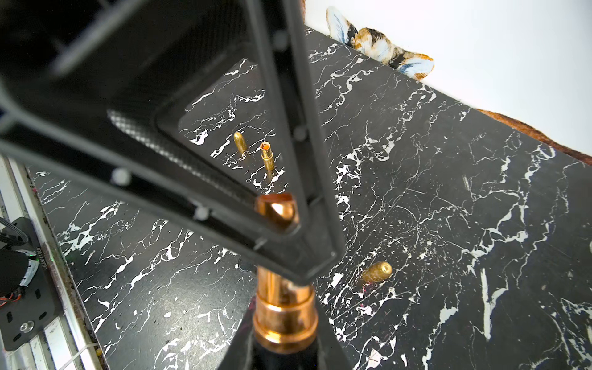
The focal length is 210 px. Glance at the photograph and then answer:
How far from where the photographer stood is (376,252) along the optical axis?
307 millimetres

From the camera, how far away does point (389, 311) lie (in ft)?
0.898

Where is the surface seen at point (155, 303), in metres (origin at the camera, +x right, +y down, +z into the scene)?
(-0.190, 0.157, 0.299)

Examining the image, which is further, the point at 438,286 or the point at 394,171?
the point at 394,171

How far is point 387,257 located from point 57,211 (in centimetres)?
57.5

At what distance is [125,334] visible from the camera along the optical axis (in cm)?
28.6

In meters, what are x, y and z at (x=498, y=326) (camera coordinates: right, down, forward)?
(0.264, 0.163, 0.258)

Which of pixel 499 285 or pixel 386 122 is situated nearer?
pixel 499 285

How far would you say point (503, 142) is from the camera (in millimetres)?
367

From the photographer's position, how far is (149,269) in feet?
1.055

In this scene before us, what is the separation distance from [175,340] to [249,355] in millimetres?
293

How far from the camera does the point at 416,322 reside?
267 millimetres

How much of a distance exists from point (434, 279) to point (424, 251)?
3.5 cm

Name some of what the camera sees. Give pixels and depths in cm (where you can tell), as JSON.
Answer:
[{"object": "copper-coloured lipstick", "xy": [284, 323]}, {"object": "uncapped gold lipstick", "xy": [267, 156], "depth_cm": 34.7}]

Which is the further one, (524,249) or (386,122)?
(386,122)

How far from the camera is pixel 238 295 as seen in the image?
0.296 m

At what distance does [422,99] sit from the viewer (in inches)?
16.70

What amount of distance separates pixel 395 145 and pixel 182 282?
41.7 cm
